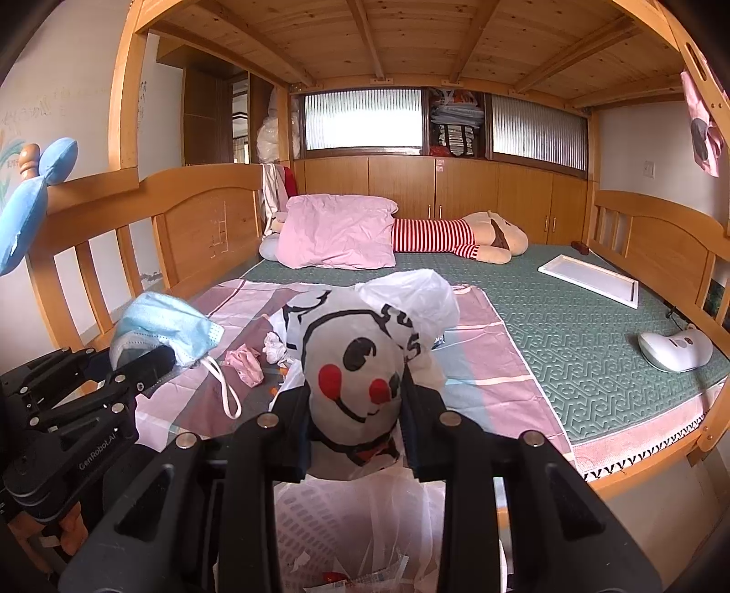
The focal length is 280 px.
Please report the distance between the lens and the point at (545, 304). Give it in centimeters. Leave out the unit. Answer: 77.8
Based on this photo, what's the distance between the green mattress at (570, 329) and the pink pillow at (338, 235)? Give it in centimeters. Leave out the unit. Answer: 92.9
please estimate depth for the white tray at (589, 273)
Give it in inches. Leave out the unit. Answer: 39.7
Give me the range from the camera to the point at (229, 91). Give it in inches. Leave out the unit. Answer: 92.0
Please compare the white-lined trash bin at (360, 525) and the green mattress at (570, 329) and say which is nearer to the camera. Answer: white-lined trash bin
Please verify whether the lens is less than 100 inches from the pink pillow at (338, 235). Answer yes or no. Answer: Yes.
